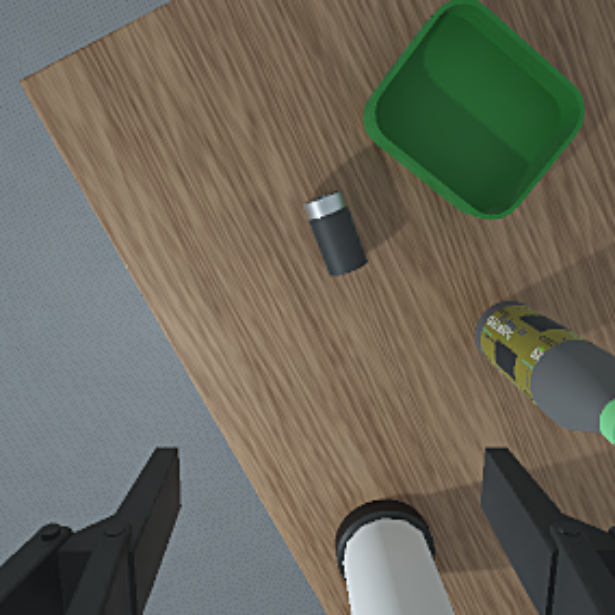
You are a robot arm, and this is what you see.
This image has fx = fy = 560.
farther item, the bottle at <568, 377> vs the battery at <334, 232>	battery
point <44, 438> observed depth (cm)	118
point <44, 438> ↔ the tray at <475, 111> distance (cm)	109
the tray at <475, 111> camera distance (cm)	44
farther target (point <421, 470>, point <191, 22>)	point <421, 470>
